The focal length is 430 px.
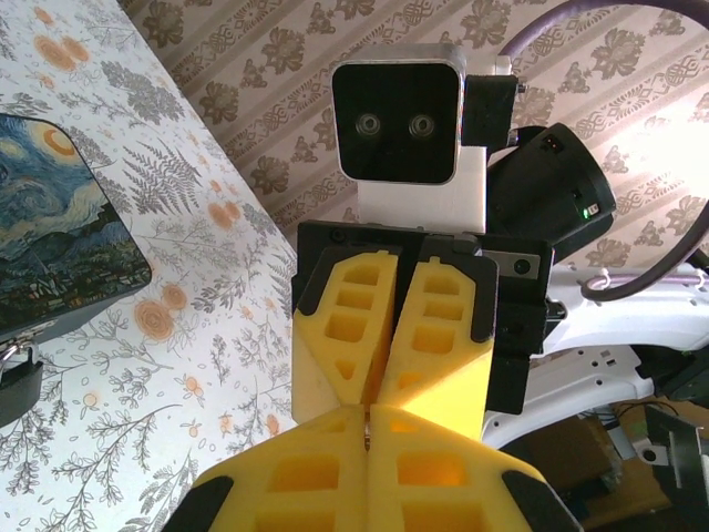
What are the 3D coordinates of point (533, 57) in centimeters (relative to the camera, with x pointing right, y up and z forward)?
(25.8, 30.8, 62.9)

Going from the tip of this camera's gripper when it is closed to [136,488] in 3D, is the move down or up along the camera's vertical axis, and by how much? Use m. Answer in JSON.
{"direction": "down", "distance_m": 0.116}

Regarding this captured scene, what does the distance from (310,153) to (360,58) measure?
0.602m

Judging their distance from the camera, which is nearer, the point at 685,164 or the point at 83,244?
the point at 83,244

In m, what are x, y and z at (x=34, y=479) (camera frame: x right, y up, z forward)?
(-0.184, -0.121, 0.244)

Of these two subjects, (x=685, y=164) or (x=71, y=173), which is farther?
(x=685, y=164)

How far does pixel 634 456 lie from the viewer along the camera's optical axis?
86.5 cm

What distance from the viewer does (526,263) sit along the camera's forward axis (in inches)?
6.48

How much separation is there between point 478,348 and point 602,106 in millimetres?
683

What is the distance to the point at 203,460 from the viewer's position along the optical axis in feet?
1.144

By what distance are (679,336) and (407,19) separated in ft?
1.774

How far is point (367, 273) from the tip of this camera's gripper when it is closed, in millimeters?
54

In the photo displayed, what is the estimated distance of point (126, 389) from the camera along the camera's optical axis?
0.322m

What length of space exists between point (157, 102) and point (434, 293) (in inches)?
22.73

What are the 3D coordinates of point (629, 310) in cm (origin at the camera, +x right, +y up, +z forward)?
(20.3, -3.3, 32.0)

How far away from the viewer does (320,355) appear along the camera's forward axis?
0.107 meters

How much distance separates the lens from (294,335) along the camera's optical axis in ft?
0.383

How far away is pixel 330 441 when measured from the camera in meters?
0.074

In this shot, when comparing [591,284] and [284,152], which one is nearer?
[591,284]

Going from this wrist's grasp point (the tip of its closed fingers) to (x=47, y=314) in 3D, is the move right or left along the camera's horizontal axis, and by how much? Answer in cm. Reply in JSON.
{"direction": "left", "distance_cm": 16.2}

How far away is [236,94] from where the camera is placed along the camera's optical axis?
0.699 m

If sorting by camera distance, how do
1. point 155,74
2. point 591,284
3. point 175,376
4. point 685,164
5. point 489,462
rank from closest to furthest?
point 489,462 < point 591,284 < point 175,376 < point 155,74 < point 685,164

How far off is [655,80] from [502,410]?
0.674 m

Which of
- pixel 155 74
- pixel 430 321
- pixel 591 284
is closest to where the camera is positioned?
pixel 430 321

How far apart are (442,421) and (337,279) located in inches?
2.02

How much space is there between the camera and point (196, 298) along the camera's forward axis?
1.454ft

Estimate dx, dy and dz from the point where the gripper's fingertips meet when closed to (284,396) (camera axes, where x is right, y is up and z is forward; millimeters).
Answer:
(-86, -112, 394)
